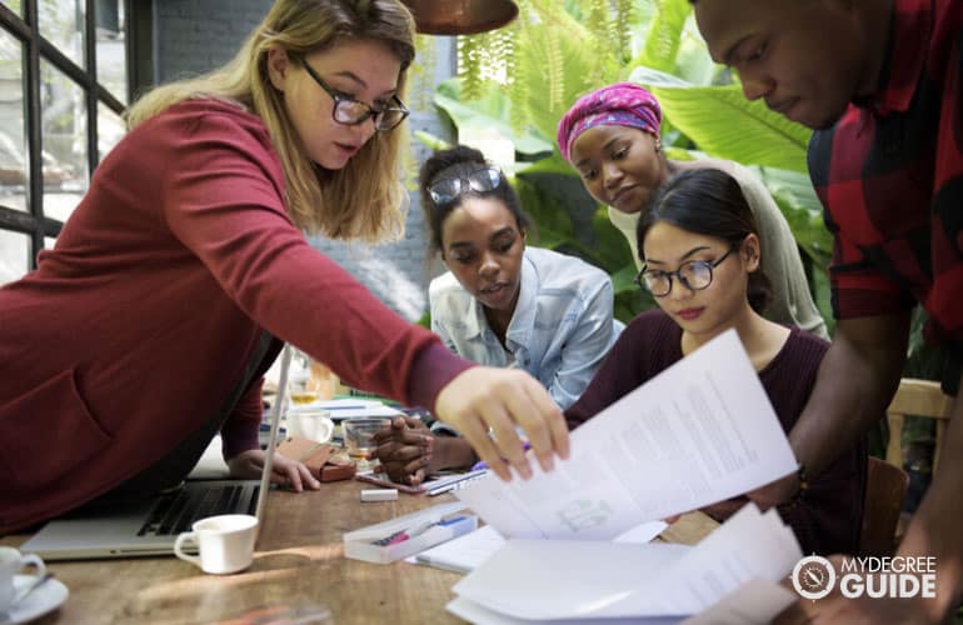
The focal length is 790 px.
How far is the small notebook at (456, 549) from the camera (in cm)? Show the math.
Edges: (411, 562), (492, 528)
Actual size ≈ 10.2 cm
Size in the image = √((492 − 411)² + (562 − 528)²) = 88 px
Distance from the camera = focal length × actual size / size in the image = 790 × 10.2 / 88 = 91.6 cm
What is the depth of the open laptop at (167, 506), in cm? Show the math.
Edges: (23, 549), (222, 445)
Actual size ≈ 29.8 cm
Size in the image = √((222 − 23)² + (549 − 445)²) = 225 px
Distance from the camera = focal length × actual size / size in the image = 790 × 29.8 / 225 = 104.6 cm
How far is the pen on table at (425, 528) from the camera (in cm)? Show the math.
Edges: (373, 543), (463, 528)
Actual size ≈ 11.1 cm
Size in the image = √((463 − 373)² + (543 − 528)²) = 91 px
Distance from the camera = focal length × actual size / size in the image = 790 × 11.1 / 91 = 96.4 cm
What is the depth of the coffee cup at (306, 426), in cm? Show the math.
Edges: (285, 426), (334, 426)
Actual size ≈ 10.8 cm
Size in the image = 334 − 285 = 49 px
Distance from the camera = focal length × actual size / size in the image = 790 × 10.8 / 49 = 174.1 cm
